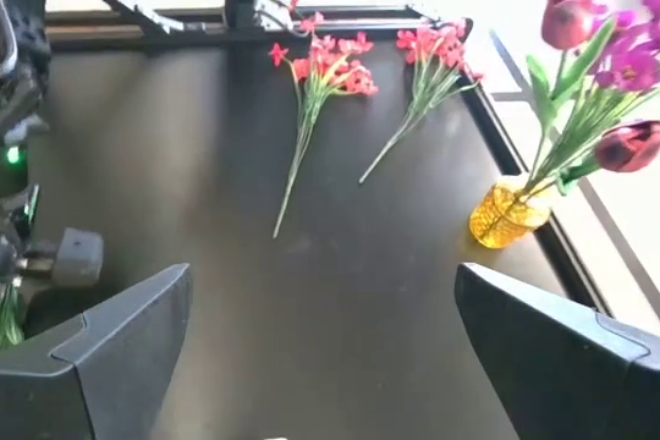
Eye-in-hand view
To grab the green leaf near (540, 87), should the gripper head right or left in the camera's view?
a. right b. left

a

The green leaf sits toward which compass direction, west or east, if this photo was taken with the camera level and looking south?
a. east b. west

b

